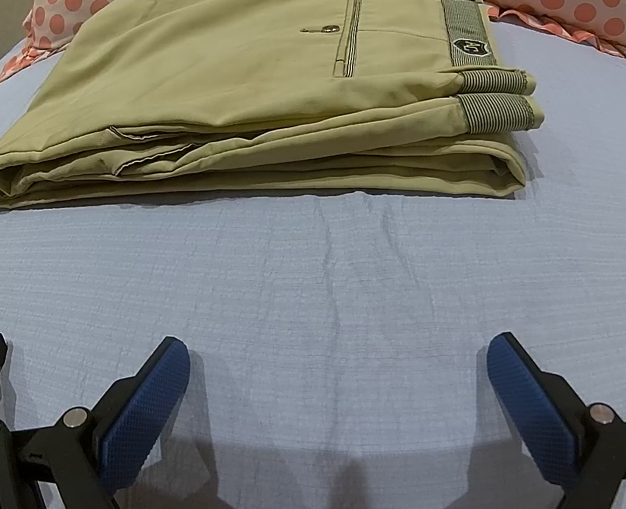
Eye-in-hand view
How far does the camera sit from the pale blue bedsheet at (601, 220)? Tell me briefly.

About 133 mm from the camera.

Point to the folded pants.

(253, 108)

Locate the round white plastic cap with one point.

There isn't a round white plastic cap in this view.

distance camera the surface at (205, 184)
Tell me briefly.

Roughly 155 mm.

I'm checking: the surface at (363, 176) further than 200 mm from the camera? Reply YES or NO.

NO

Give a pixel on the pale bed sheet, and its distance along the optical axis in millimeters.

(398, 278), 128 mm

